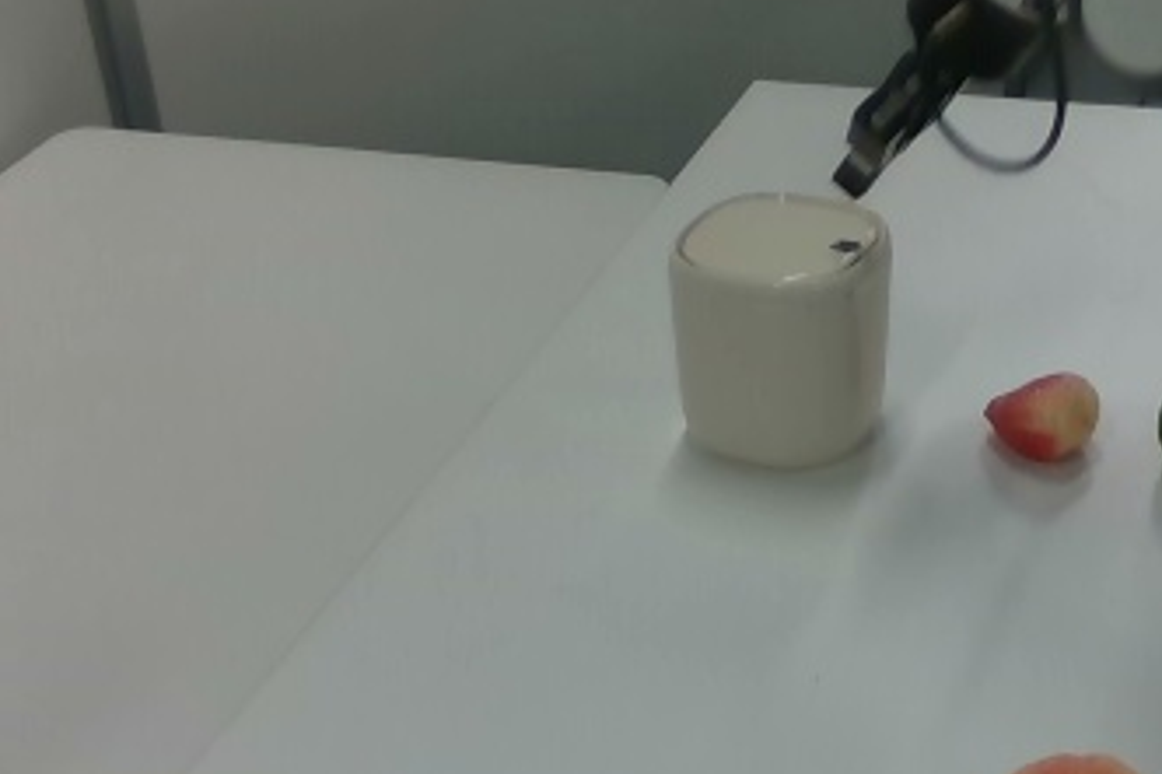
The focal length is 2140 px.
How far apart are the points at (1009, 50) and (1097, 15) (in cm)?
15.8
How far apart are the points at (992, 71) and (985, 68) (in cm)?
0.6
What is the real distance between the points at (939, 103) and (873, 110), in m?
0.05
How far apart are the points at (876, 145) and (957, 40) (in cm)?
7.8
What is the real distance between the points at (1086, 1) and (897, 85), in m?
0.19
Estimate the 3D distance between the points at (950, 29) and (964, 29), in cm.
0.8
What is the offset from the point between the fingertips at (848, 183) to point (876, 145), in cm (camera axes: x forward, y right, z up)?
-8.4, 0.8, 0.3
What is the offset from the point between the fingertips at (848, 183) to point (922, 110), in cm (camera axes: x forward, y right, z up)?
-7.9, 3.5, 2.5
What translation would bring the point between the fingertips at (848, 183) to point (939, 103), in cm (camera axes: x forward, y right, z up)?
-8.7, 4.4, 2.7
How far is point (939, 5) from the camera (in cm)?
117.8
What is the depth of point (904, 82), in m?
1.21
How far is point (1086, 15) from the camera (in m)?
1.03
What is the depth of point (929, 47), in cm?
119.2
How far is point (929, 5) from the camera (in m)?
1.18
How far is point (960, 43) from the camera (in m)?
1.18
